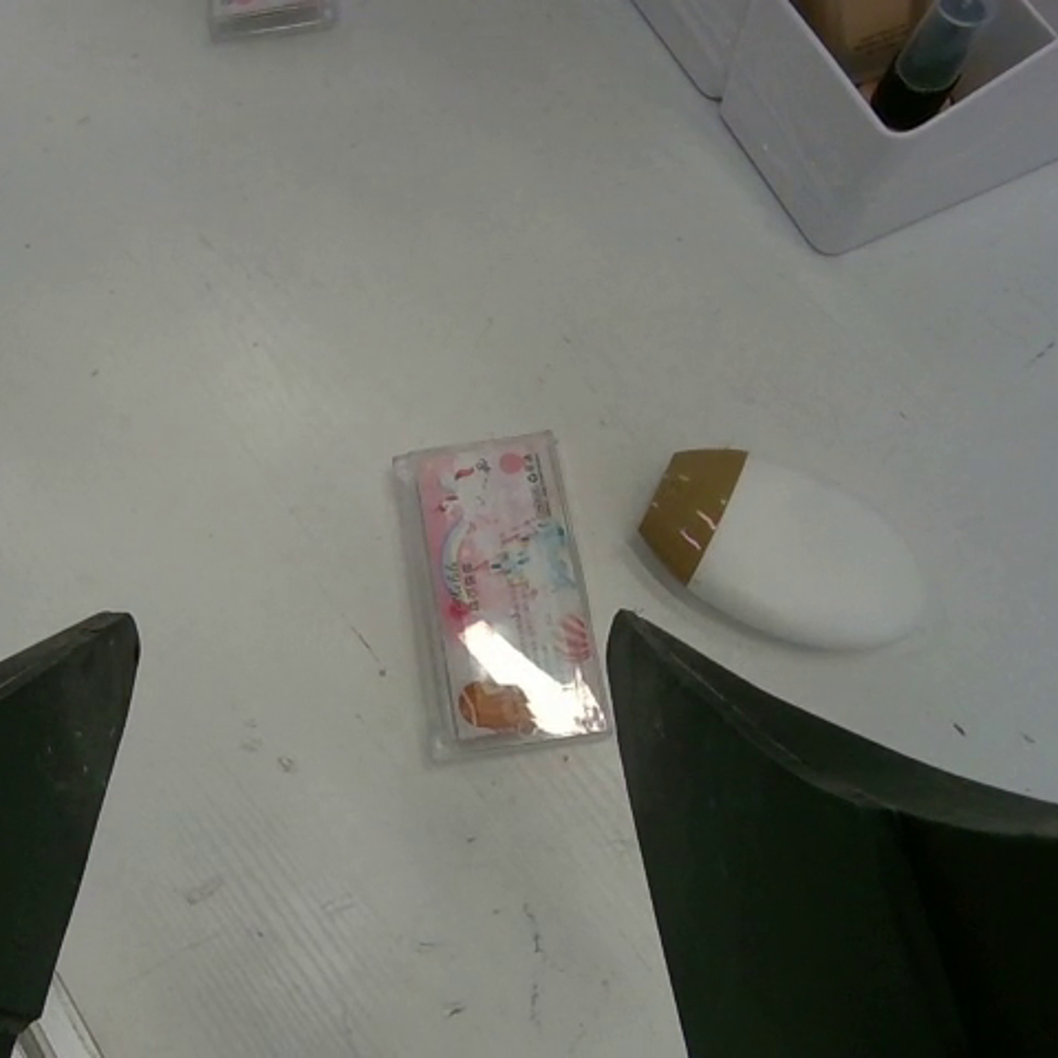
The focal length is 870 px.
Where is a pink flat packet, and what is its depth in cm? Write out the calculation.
Pixel: (499, 591)
Opposite edges: (478, 441), (522, 749)
Apparent span = √((522 - 478)² + (749 - 441)²) = 311 px
Real span ≈ 11.6 cm
Depth = focal length · real span / apparent span = 870 · 11.6 / 311 = 32.5 cm
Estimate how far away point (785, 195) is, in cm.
36.0
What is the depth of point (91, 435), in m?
0.37
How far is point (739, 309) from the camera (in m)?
0.35
